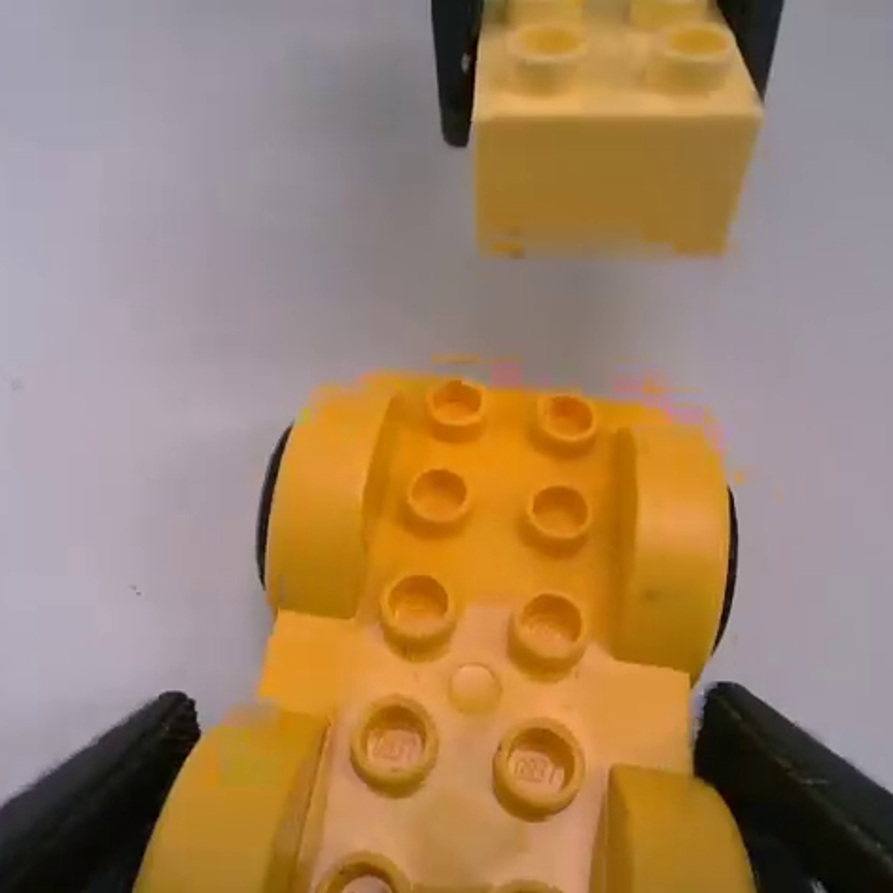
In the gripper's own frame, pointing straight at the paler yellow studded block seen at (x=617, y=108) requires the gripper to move up.
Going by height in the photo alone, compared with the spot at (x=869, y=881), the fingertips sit higher.
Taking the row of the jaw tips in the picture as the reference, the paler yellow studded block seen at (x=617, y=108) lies above it.
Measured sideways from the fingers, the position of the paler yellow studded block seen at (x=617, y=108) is 1.9 centimetres right.
